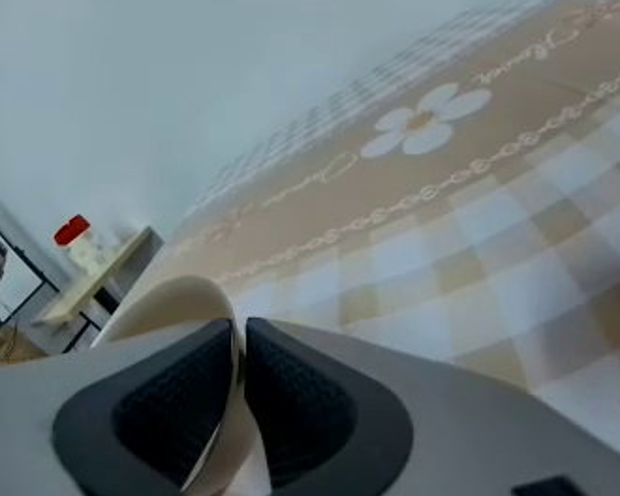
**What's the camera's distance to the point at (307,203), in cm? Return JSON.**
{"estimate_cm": 38.5}

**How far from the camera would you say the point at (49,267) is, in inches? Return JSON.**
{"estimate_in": 62.7}

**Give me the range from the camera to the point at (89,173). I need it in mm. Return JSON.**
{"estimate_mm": 1084}

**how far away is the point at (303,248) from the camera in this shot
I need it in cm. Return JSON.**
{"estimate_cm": 31.4}

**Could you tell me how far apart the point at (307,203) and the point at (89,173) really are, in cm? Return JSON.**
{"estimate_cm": 131.0}

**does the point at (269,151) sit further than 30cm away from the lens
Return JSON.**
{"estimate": true}

